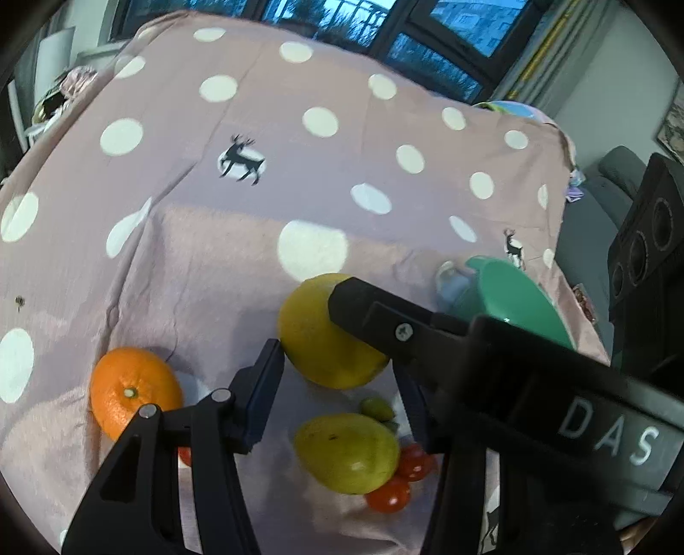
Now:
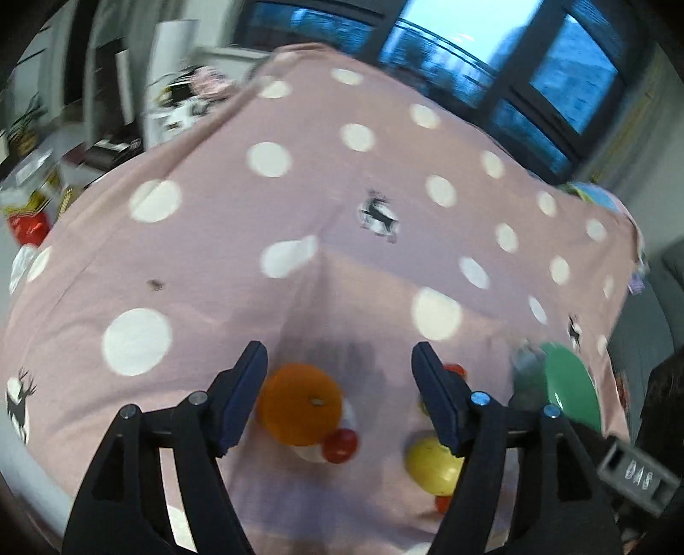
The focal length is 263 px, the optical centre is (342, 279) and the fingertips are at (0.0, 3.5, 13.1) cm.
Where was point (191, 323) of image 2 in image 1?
[48, 331]
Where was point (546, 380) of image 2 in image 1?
[485, 302]
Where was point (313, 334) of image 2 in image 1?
[148, 309]
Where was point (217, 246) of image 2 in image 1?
[69, 242]
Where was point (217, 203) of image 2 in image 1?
[70, 198]
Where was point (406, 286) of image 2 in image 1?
[267, 225]
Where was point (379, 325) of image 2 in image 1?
[233, 278]
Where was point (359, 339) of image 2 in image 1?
[208, 302]
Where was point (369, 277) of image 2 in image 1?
[214, 225]
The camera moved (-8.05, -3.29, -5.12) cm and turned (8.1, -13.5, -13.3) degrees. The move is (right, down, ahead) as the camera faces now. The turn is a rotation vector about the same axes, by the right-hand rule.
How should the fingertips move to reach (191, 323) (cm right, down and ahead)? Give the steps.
In image 1: (48, 331)
Lens distortion: too large to triangulate
Depth by eye ≈ 20.3 cm
Right of the camera ≈ -13.4 cm
Down from the camera ≈ 4.0 cm
Offset = (right, down, depth) − fingertips = (-13.4, 4.0, 20.3) − (0.0, 3.5, 13.1) = (-13.4, 0.5, 7.2) cm
Is that point where the fingertips would close? no
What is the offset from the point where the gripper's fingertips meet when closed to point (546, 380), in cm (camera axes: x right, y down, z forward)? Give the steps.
In image 1: (485, 302)
Lens distortion: too large to triangulate
Depth by eye ≈ 21.3 cm
Right of the camera ≈ 23.2 cm
Down from the camera ≈ 11.4 cm
Offset = (right, down, depth) − fingertips = (23.2, 11.4, 21.3) − (0.0, 3.5, 13.1) = (23.2, 7.9, 8.2) cm
Is that point where the fingertips would close? no
